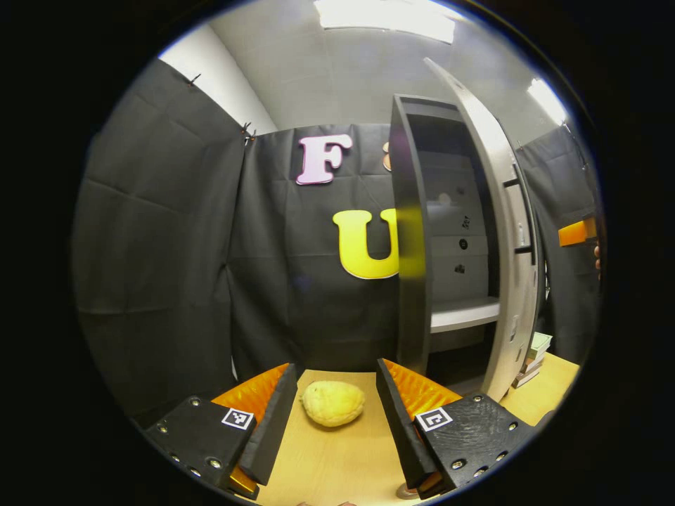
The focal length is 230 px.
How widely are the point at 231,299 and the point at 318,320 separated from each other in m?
0.440

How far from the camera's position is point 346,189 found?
3.328 feet

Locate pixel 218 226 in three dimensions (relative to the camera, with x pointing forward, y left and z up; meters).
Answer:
(1.003, 0.597, 0.152)

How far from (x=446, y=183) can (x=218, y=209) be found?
42.12 inches

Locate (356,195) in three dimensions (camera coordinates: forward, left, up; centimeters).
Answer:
(99.9, -8.7, 30.4)

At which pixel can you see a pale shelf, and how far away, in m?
[464, 313], 0.499 m

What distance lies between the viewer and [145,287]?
1.952 feet

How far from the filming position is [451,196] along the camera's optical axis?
2.523 ft

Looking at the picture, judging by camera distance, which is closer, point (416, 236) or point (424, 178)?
point (416, 236)

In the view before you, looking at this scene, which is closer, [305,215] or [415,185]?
[415,185]

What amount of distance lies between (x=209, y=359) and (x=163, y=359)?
0.805ft

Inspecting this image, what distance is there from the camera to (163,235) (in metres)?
0.704

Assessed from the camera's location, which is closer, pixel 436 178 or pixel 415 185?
pixel 415 185

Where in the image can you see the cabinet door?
(506, 232)

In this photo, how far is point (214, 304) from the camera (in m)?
0.912

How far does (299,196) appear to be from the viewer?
104.6 centimetres

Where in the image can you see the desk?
(337,464)

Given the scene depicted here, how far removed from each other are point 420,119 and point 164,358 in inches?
53.21

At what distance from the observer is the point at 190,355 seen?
70.8cm

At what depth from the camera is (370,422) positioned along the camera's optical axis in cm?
48.7
